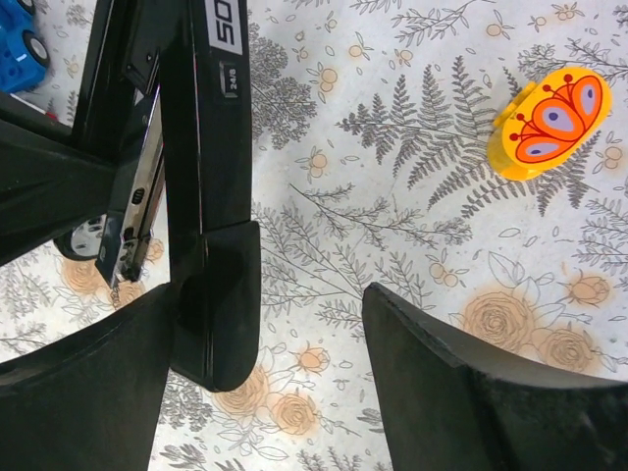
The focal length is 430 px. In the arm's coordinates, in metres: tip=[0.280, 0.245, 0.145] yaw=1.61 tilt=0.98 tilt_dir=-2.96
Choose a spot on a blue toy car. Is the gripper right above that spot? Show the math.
Blue toy car: pixel (8, 59)
Spot straight below the gripper: (268, 292)
Offset right in the image: about -0.229 m
Offset up in the image: about 0.173 m
Image right, in the arm's axes = (cos(yaw), sin(yaw)) = (cos(1.61), sin(1.61)) = (-0.039, 0.999)
Image up, in the arm's axes = (-sin(yaw), cos(yaw)) = (-0.999, -0.039)
Move = offset right * image right + offset up * image up = -0.229 * (-0.039, 0.999) + 0.173 * (-0.999, -0.039) = (-0.164, -0.236) m
Target = tip + move = (0.280, 0.245) + (-0.164, -0.236) = (0.116, 0.009) m
Distance to move = sqrt((-0.164)^2 + (-0.236)^2) = 0.287 m
Lined up (within 0.02 m)? 0.287 >= 0.02, so no
